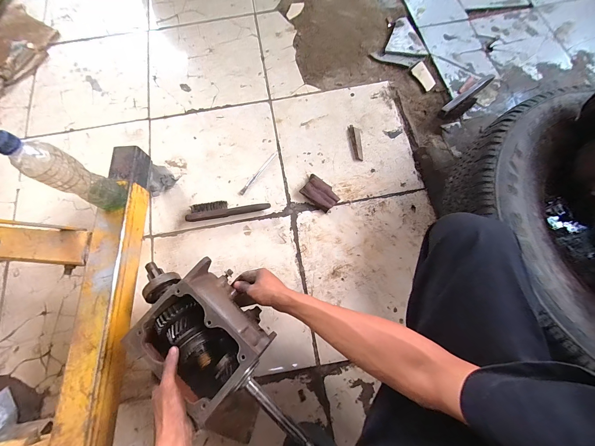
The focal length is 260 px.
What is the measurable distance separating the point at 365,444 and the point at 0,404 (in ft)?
2.667

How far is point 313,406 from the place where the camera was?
60.6 cm

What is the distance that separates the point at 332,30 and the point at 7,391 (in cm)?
142.8

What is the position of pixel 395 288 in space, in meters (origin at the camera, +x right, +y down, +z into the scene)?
(0.254, 0.169, 0.664)

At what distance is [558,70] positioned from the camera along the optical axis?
2.736 ft

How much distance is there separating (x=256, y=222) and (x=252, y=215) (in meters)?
0.026

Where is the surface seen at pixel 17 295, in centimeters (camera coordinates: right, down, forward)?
(-75.3, 19.6, 68.9)

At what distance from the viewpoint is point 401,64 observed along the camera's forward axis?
0.874 metres

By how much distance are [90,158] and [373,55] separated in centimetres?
98.8

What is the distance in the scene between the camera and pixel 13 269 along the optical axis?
70.5 centimetres

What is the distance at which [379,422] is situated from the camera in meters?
0.410

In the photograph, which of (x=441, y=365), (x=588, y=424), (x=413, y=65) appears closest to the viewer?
(x=588, y=424)

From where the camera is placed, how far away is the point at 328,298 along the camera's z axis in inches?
26.25

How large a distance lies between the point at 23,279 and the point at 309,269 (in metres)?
0.779

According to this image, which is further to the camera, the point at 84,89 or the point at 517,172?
the point at 84,89

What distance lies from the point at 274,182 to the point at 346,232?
0.259 meters

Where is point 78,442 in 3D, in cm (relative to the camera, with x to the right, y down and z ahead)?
(-38.1, 38.3, 44.7)

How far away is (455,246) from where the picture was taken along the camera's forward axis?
376mm

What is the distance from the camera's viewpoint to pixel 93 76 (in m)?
0.897

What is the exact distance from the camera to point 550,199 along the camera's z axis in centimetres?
70.3

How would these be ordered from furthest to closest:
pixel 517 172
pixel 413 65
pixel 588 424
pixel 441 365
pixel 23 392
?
pixel 413 65
pixel 23 392
pixel 517 172
pixel 441 365
pixel 588 424

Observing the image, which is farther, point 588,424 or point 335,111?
point 335,111

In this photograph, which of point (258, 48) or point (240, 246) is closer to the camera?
point (240, 246)
